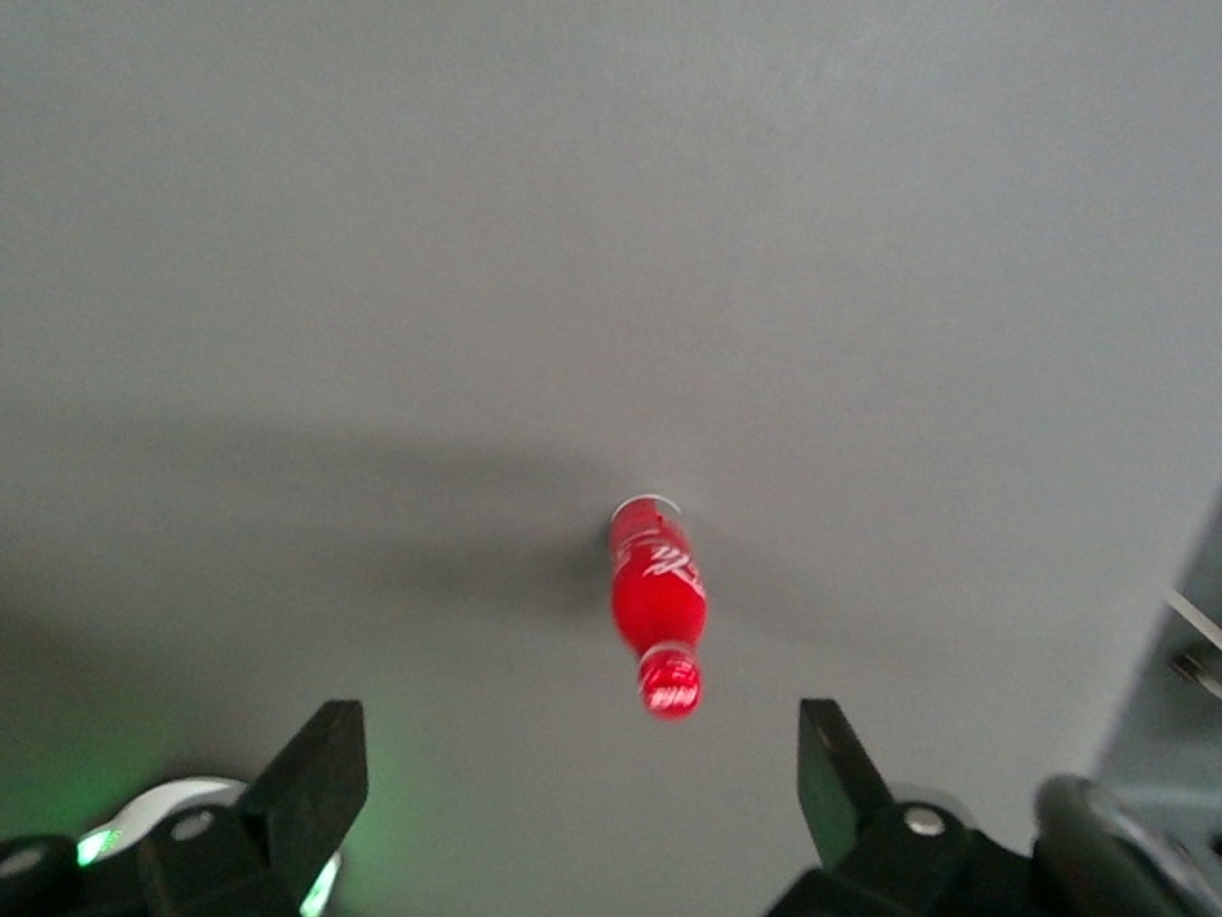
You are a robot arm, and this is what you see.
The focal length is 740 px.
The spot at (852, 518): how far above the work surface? about 0.0 cm
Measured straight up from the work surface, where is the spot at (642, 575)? about 13.0 cm
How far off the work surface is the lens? about 46.8 cm
